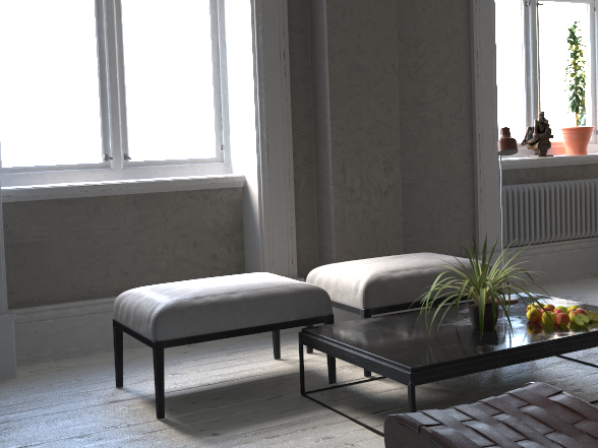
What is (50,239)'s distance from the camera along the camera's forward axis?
15.6ft

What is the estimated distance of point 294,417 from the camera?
3.65 meters

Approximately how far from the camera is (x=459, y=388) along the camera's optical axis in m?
3.91

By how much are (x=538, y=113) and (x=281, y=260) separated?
2492 millimetres

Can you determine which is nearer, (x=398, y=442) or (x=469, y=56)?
(x=398, y=442)

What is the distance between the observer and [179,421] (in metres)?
3.68

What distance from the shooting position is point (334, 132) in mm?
5021

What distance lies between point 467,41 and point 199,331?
289cm

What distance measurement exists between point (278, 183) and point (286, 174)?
0.07 meters

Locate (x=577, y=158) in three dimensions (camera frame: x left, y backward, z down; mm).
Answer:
(-2011, -6377, -469)

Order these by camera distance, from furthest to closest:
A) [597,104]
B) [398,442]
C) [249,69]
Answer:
[597,104] > [249,69] > [398,442]

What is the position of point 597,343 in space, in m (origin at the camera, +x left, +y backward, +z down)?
(-1.21, -3.58, 0.49)

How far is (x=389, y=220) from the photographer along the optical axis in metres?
5.23

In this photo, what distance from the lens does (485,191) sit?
227 inches

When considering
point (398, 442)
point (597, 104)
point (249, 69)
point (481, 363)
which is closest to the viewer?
point (398, 442)

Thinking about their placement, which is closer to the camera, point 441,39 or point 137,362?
point 137,362

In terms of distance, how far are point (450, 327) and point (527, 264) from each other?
2683mm

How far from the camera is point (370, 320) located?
4.00 metres

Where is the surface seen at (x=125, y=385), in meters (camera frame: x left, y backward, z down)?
(0.79, -4.24, 0.74)

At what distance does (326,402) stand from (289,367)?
63cm

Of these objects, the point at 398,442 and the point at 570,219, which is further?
the point at 570,219

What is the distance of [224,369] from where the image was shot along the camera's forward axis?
444cm

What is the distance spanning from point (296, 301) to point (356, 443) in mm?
838
